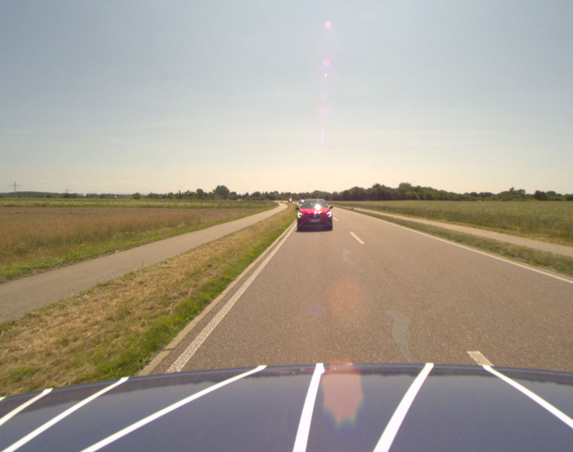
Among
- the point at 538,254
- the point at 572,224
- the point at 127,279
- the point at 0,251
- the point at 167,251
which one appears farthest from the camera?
the point at 572,224

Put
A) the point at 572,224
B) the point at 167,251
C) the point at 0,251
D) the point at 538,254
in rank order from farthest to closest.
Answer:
1. the point at 572,224
2. the point at 167,251
3. the point at 0,251
4. the point at 538,254

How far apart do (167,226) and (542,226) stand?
2188 cm

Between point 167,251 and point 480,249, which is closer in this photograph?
point 480,249

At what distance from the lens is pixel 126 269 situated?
10524 millimetres

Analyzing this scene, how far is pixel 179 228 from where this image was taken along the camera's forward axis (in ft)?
71.5

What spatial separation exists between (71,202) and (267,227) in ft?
227

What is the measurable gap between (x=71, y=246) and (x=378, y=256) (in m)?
11.9

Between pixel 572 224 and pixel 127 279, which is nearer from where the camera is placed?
pixel 127 279

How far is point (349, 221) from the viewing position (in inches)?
877

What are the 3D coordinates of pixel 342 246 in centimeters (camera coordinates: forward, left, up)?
(1117, -199, -70)

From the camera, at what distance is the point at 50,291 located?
833 cm

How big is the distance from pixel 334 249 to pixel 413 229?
7091 mm

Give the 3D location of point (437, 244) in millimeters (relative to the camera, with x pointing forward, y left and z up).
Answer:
(10713, -5216, -642)

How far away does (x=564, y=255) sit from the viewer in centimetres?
1086

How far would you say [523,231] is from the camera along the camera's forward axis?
58.2 feet

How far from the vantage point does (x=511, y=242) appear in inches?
569

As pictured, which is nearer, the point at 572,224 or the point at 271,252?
the point at 271,252

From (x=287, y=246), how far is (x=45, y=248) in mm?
9028

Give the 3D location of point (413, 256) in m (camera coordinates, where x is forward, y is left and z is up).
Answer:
(8.84, -3.59, -0.85)

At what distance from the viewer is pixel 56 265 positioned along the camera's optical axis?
1088 centimetres

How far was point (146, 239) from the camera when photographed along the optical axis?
16.7m

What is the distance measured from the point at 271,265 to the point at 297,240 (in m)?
5.11
